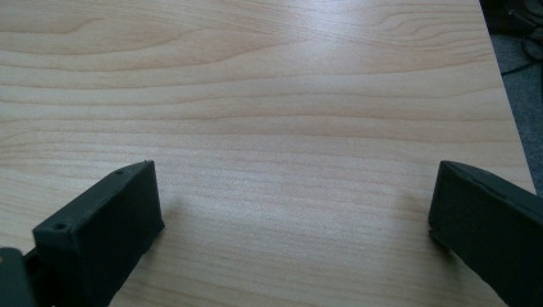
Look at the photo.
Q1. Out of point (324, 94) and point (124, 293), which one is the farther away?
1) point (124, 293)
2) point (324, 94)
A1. 2

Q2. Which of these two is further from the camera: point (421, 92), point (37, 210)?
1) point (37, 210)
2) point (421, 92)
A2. 2

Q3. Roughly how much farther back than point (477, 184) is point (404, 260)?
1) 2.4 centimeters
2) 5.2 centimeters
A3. 1

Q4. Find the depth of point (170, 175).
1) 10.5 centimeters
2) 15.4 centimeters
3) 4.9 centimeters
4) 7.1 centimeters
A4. 1

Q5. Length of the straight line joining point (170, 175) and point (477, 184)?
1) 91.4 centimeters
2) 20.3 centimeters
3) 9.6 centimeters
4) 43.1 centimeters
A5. 3

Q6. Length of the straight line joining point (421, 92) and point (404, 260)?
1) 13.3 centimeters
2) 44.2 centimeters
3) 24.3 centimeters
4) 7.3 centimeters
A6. 4

